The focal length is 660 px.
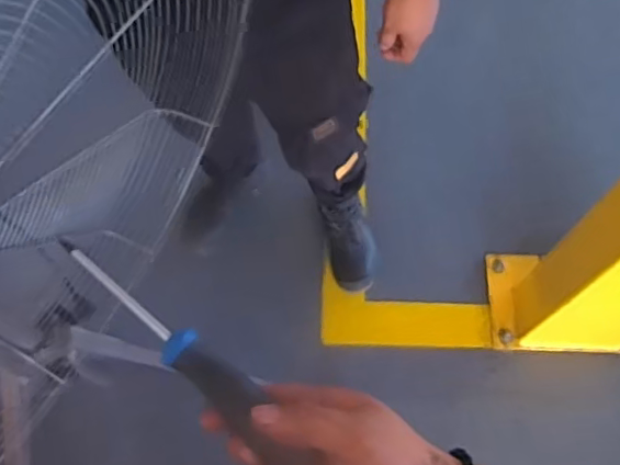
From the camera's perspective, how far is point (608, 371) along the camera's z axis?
61.00 inches

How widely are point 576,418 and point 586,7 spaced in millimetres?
1138

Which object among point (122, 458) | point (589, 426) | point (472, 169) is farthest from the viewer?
point (472, 169)

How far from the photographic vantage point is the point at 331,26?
34.72 inches

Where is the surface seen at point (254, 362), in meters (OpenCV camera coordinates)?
(-0.142, 0.326, 1.679)

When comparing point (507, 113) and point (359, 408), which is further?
point (507, 113)

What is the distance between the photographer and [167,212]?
0.779m

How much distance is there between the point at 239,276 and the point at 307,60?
86.4 centimetres

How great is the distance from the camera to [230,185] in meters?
1.591

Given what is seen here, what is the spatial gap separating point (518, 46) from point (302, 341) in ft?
3.432

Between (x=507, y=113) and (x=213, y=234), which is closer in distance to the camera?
(x=213, y=234)

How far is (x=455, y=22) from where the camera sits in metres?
1.986

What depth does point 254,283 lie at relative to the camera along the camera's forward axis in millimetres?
1659

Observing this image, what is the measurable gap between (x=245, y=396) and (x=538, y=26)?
1792 millimetres

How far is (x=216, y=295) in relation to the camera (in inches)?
65.41

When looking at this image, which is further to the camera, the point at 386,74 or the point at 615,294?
the point at 386,74

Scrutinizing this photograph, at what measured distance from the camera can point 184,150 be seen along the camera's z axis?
0.745 m

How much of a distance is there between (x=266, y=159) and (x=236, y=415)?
1.208 m

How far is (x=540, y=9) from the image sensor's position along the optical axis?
1.937 m

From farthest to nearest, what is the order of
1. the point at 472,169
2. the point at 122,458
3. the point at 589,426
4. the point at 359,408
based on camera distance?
the point at 472,169
the point at 589,426
the point at 122,458
the point at 359,408

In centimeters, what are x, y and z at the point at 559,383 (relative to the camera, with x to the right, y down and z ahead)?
(57.9, 35.0, 157.3)

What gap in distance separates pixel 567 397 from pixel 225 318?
834 mm

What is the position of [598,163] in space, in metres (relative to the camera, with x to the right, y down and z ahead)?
(0.708, -0.170, 1.635)
